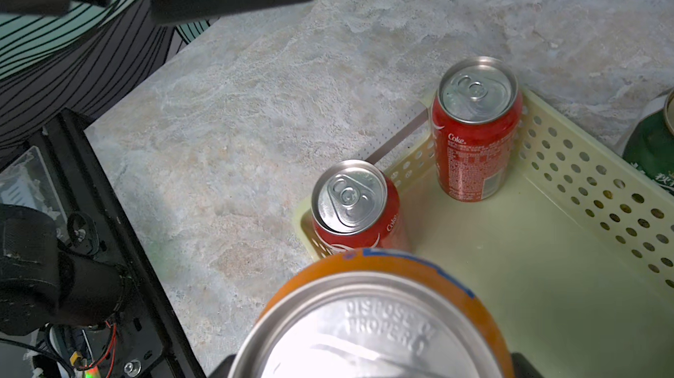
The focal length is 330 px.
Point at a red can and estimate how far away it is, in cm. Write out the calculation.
Pixel: (478, 103)
Opposite edges: (453, 197), (490, 58)
Apparent span = √((490 − 453)² + (197 − 58)²) = 144 px
Actual span ≈ 11.7 cm
Distance from the camera = focal length × actual span ÷ apparent span = 330 × 11.7 ÷ 144 = 26.8 cm
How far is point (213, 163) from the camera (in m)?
0.433
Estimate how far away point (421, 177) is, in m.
0.352
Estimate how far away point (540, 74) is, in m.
0.386
